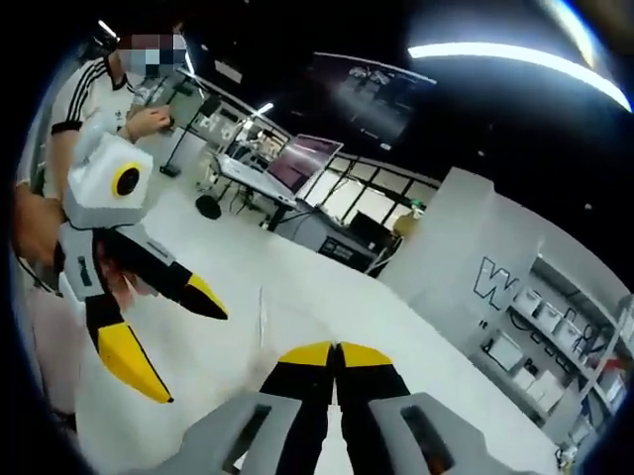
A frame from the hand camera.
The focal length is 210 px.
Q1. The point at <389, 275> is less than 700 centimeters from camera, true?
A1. yes

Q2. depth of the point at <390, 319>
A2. 65.9 centimeters

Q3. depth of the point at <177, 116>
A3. 352.2 centimeters

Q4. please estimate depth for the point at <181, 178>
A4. 271.7 centimeters

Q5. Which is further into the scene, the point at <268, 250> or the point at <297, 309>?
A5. the point at <268, 250>

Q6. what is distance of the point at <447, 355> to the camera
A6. 64.8 centimeters

